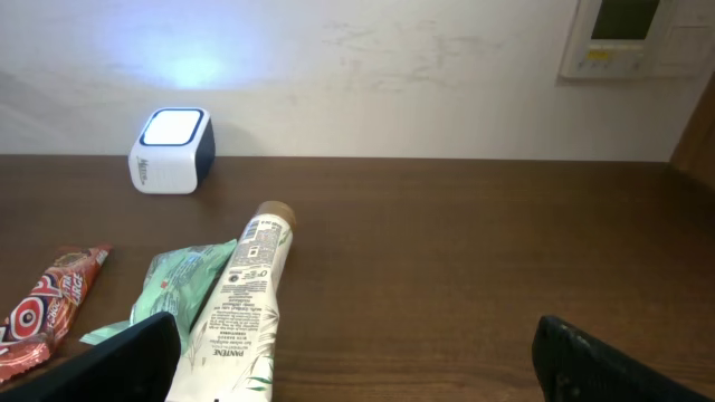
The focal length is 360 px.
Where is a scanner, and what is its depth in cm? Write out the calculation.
Position in the image: (169, 150)
Edges: (131, 150), (215, 150)
Size in pixels = 215 − 131 = 84 px
True size ≈ 11.8 cm
Distance = focal length × true size ÷ size in pixels = 360 × 11.8 ÷ 84 = 50.6 cm
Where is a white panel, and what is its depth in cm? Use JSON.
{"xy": [631, 40], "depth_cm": 54.2}
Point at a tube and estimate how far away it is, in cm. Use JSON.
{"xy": [248, 302], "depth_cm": 28.2}
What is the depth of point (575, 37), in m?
0.538
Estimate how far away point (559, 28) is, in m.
0.538
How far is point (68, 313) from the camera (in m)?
0.303
